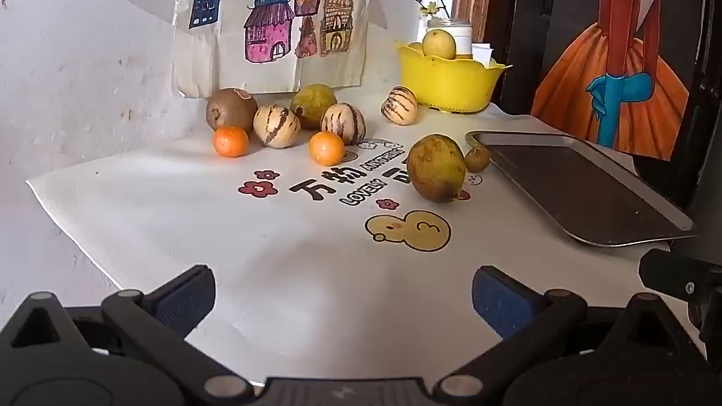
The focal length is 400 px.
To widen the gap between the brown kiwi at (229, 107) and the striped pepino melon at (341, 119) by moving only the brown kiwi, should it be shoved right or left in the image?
Left
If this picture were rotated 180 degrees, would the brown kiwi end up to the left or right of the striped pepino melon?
Right
